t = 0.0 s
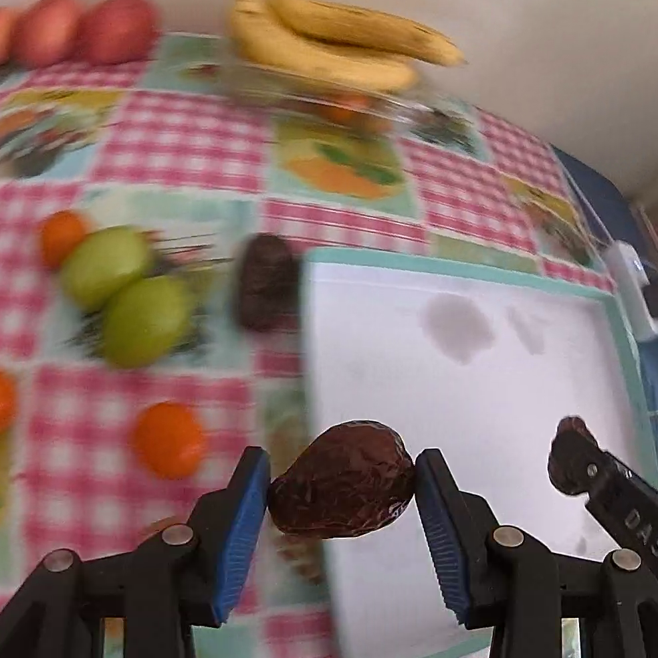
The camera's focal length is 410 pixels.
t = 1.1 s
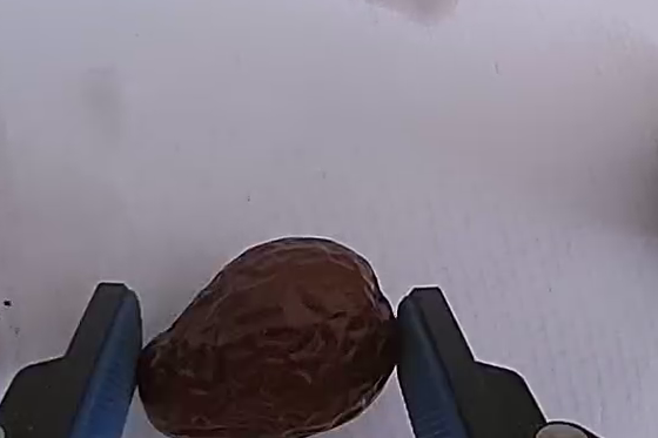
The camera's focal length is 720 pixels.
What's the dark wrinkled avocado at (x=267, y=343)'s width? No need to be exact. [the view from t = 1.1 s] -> The dark wrinkled avocado at (x=267, y=343) is roughly 0.04 m across.
